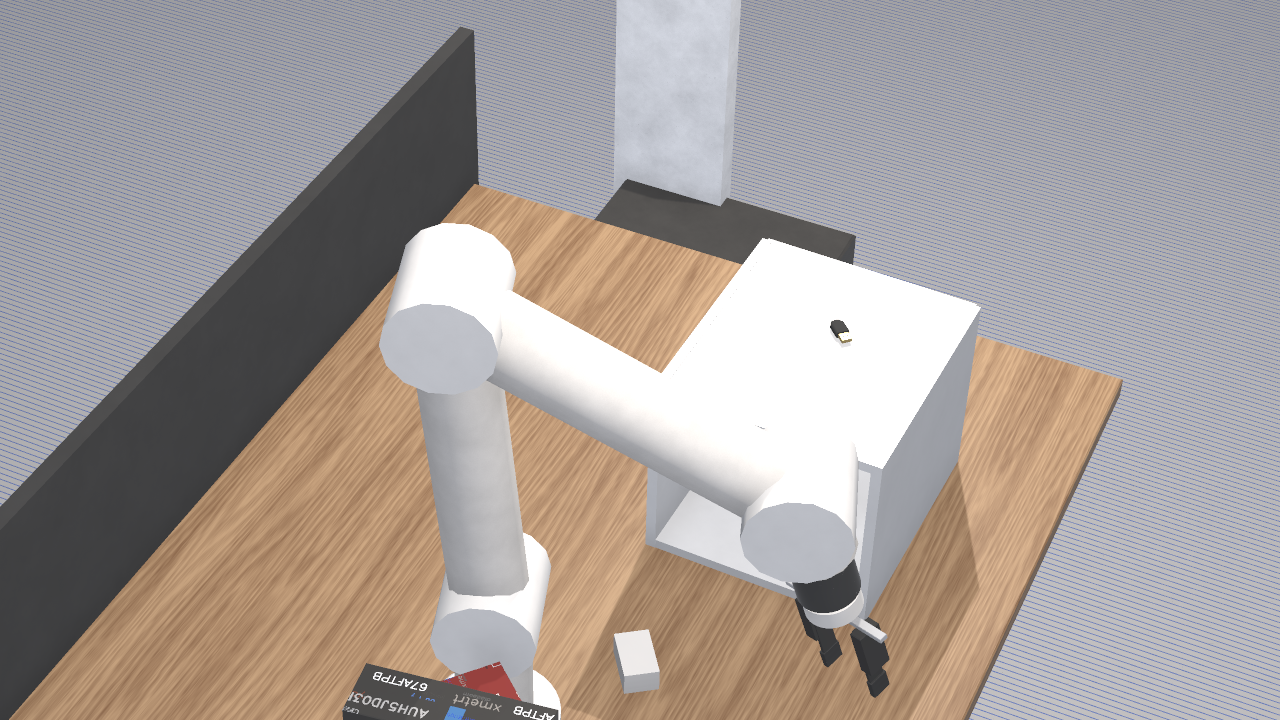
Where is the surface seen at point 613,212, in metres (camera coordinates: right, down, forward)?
(-0.041, -0.229, 3.671)

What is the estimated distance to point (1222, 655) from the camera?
3818mm

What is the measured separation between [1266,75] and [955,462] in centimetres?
259.8

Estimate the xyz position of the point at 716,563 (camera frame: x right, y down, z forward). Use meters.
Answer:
(0.086, 0.228, 2.648)

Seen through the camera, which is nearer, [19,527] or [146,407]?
[19,527]

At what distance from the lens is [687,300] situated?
9.877ft

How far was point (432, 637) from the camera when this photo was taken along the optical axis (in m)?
2.302

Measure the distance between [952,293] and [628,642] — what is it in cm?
210.4

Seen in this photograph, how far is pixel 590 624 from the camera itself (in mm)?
2588

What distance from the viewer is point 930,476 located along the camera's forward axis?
2.677 meters

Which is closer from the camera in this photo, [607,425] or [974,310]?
[607,425]

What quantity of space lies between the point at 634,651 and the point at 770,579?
19.6cm

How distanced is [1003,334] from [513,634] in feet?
7.520

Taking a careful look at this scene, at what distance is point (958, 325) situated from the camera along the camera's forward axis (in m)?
2.616

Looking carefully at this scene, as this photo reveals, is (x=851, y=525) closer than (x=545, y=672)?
Yes

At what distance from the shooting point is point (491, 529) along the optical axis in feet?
7.307

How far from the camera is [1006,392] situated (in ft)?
9.482

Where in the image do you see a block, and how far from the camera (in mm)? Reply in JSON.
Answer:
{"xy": [636, 661], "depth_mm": 2512}
